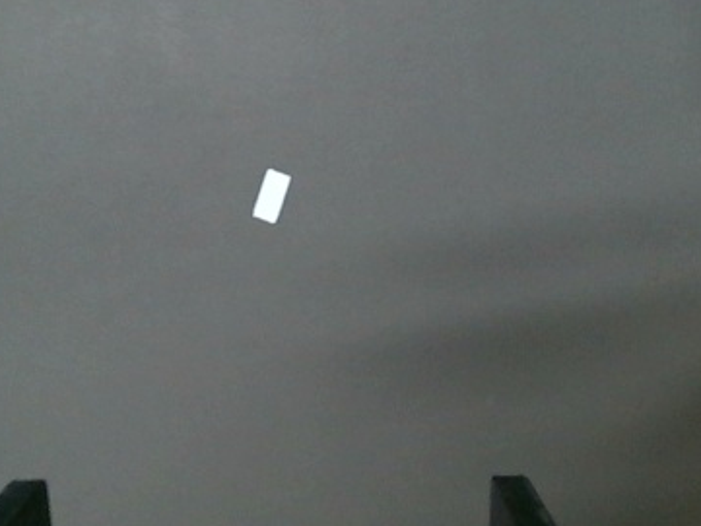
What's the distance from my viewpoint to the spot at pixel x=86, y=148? 0.542m
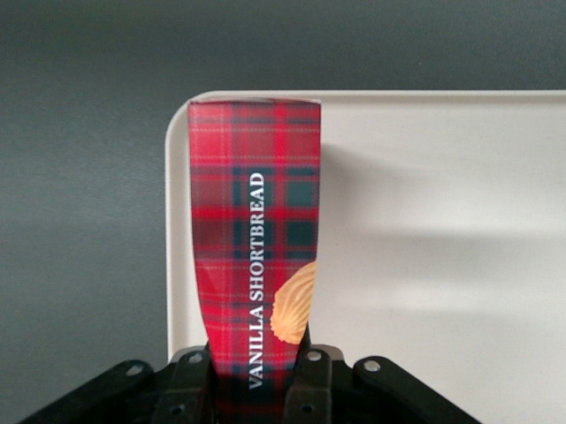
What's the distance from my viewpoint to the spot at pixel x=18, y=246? 0.235m
